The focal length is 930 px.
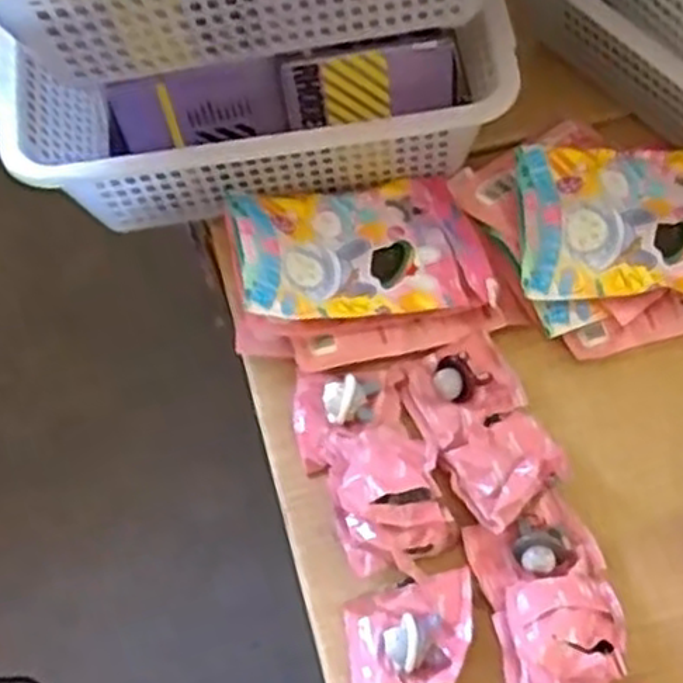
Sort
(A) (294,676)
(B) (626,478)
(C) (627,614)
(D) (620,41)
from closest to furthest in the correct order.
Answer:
(C) (627,614), (B) (626,478), (D) (620,41), (A) (294,676)

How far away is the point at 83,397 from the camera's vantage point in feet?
5.060

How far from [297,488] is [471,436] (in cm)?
12.2

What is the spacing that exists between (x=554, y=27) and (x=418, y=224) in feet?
0.761

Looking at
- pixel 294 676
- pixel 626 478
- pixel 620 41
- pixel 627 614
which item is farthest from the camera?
pixel 294 676

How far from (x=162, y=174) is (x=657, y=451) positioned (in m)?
0.387

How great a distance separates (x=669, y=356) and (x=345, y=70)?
11.68 inches

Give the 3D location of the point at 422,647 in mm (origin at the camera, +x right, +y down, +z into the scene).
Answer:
(48, 183, 536)

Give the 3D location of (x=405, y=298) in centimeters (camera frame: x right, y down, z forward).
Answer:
(4.5, -2.7, 64.3)

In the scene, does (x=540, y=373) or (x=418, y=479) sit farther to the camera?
(x=540, y=373)

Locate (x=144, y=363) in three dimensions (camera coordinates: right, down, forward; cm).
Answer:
(-31.8, 4.2, 156.8)

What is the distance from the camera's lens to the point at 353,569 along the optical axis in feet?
1.857

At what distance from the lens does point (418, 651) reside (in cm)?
53.5

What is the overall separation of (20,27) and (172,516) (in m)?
0.912

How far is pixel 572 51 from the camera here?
0.798 meters

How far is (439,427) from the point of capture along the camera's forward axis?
62.1 centimetres

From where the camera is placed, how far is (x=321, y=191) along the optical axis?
714 mm

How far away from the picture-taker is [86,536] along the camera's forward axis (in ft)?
4.580

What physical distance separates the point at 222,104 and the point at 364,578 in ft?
1.094

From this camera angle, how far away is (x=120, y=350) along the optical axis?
159.7 centimetres

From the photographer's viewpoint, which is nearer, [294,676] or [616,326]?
[616,326]

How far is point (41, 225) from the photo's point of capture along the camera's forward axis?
1833 mm
